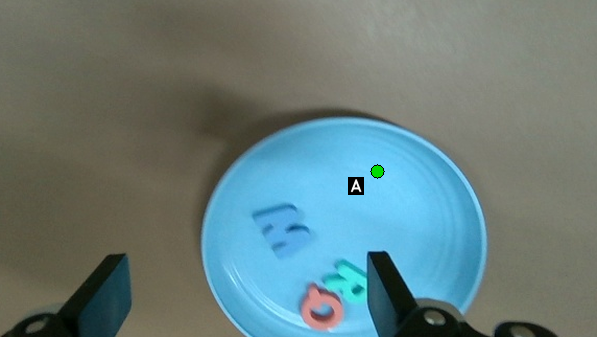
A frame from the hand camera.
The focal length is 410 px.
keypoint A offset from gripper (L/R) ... 8.4 centimeters right
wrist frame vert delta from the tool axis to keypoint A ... 0.2 centimeters up
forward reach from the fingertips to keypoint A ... 12.2 centimeters
